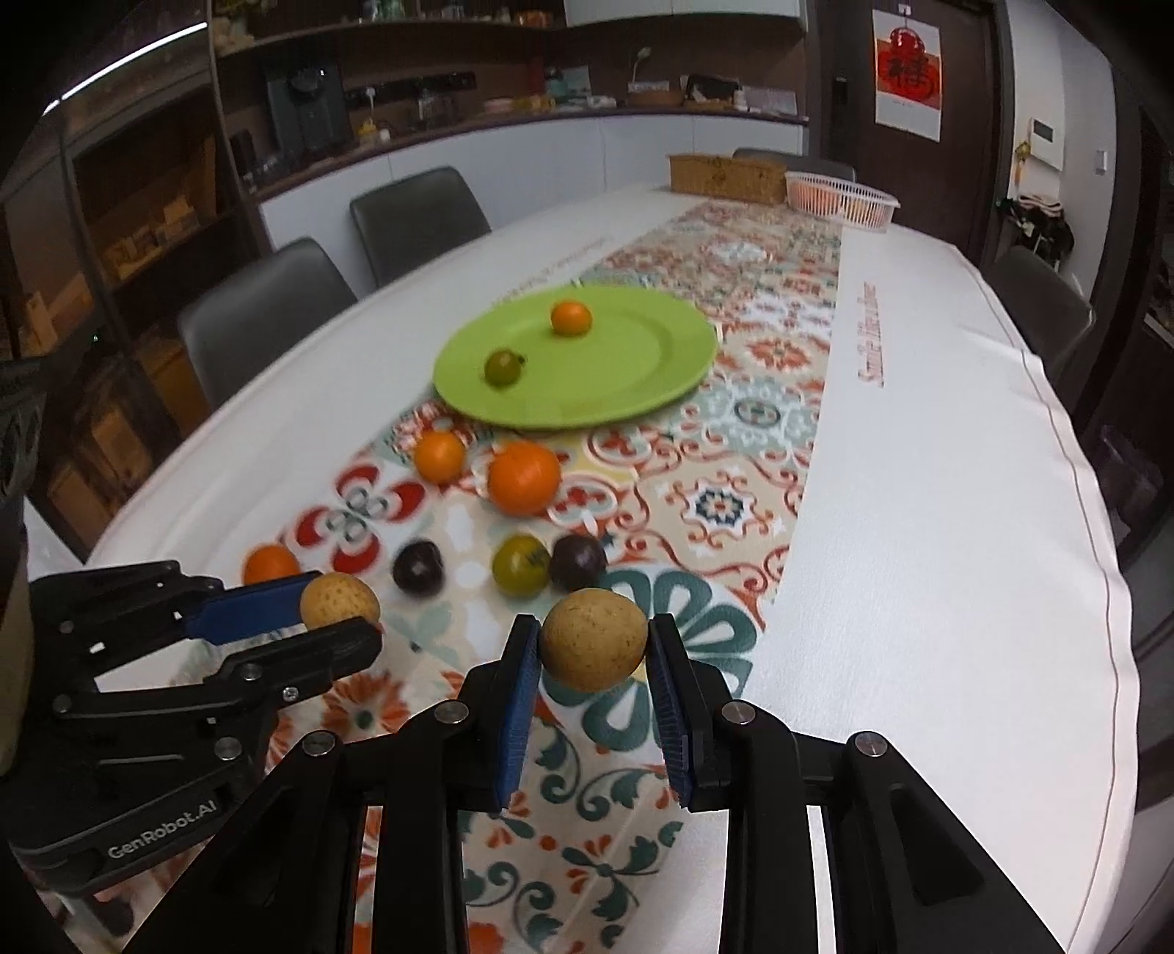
Accounting for perspective, the smaller of the green fruit @ (523, 561) and the orange @ (523, 475) is the green fruit.
Horizontal move in the image needed to bring the green fruit @ (523, 561) to the white basket @ (837, 200): right.
compared to the orange @ (523, 475), the wicker box @ (752, 180) is more to the right in this shot.
